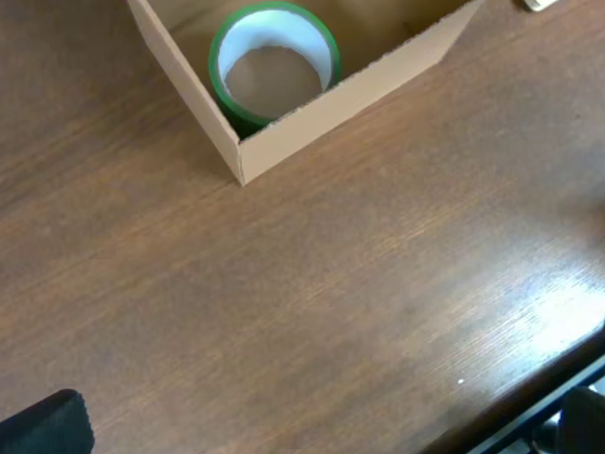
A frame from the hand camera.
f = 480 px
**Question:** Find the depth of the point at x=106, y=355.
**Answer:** 344 millimetres.

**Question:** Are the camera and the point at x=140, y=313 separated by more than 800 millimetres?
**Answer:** No.

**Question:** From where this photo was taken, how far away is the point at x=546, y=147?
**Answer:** 393 millimetres.

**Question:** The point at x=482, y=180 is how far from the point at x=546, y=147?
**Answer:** 65 millimetres.

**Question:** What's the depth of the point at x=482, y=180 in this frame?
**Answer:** 385 millimetres.

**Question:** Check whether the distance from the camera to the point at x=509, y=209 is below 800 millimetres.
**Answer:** Yes.

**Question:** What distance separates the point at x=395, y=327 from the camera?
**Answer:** 362 millimetres.

